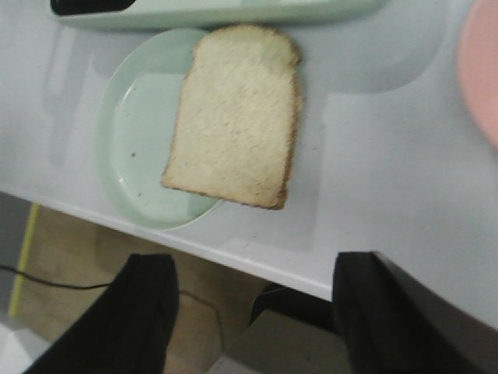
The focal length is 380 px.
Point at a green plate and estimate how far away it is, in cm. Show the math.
Location: (137, 112)
Endpoints: (147, 41), (160, 228)
Apparent size = √((160 - 147)² + (228 - 41)²) = 187 px
Actual size ≈ 17.8 cm
Distance = focal length · actual size / apparent size = 380 · 17.8 / 187 = 36.2 cm
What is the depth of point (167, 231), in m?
0.349
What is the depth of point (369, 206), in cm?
26.0
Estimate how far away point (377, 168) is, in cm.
26.2
